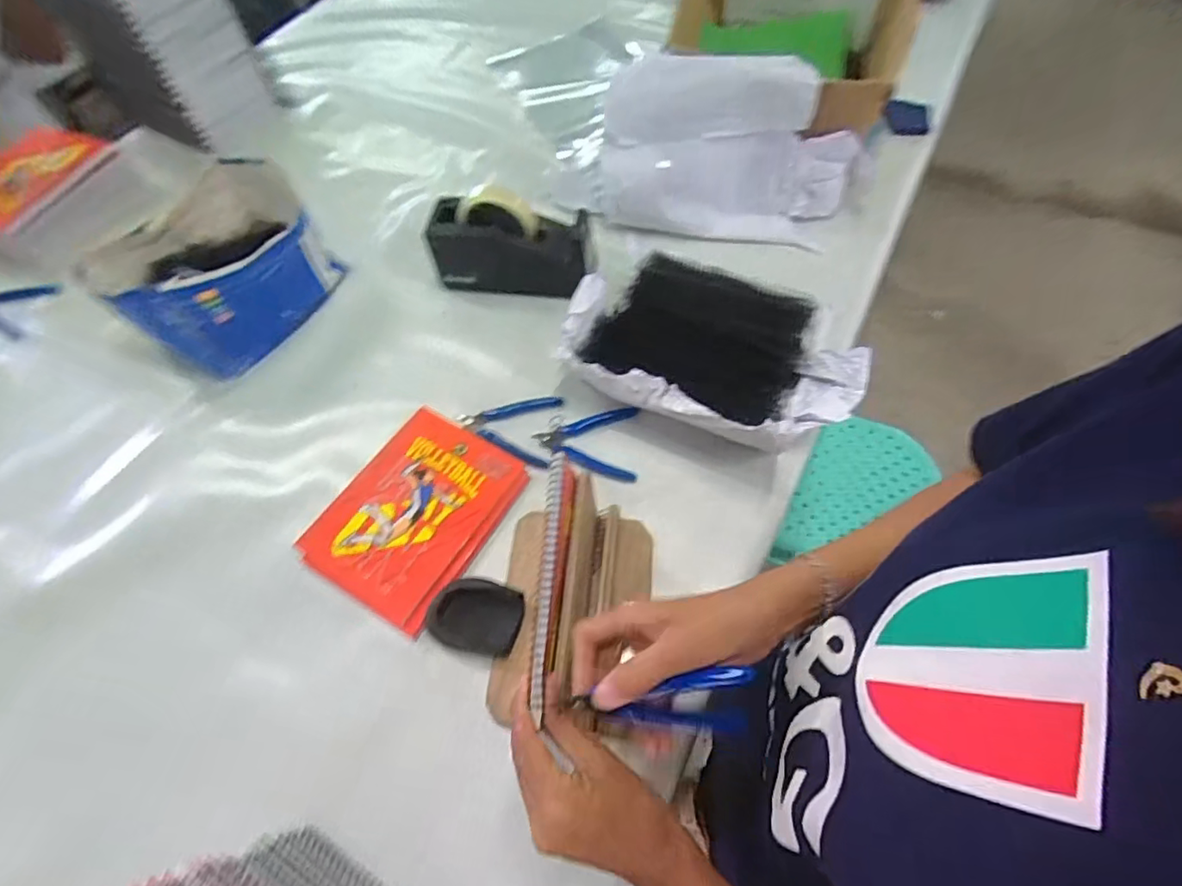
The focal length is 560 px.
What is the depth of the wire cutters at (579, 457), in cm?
63.2
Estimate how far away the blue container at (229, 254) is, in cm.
69.6
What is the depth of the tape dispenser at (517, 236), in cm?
72.5
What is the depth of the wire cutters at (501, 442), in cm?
65.5
